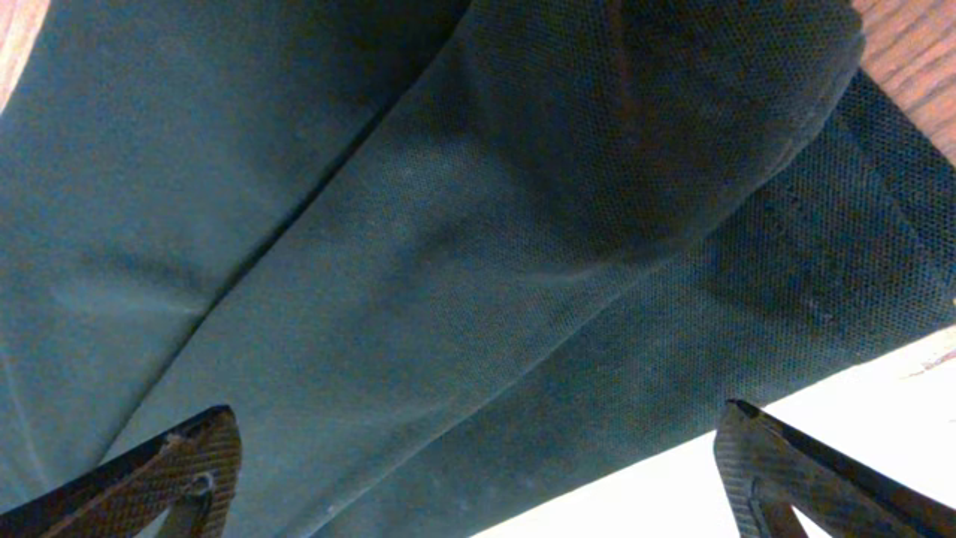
Question: Distance, please: fingertips to the garment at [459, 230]. Report lengths in inches.
Answer: The garment is 2.5 in away.

